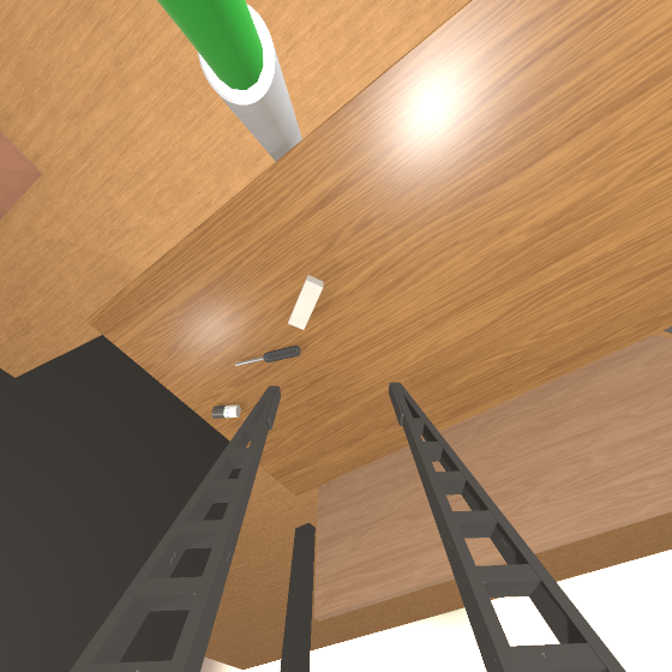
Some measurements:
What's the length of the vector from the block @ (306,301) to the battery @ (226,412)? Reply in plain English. Close to 30.5 cm.
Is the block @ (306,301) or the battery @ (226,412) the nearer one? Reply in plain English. The nearer one is the block.
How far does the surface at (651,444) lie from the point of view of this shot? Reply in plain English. Maybe 45.1 cm.
